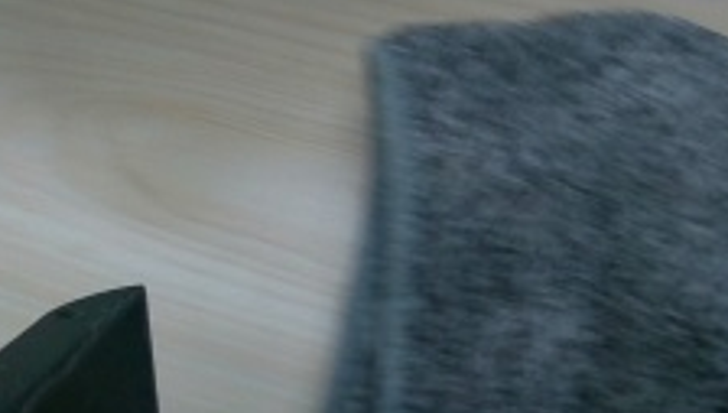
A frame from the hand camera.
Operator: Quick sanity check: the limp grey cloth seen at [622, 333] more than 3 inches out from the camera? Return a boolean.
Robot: true
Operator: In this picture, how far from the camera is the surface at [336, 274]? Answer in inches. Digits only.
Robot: 6.5
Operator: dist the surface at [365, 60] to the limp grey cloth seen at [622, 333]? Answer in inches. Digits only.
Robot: 4.2
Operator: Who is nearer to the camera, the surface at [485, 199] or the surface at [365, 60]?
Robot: surface at [485, 199]
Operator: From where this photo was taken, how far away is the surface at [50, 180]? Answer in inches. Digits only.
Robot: 7.1
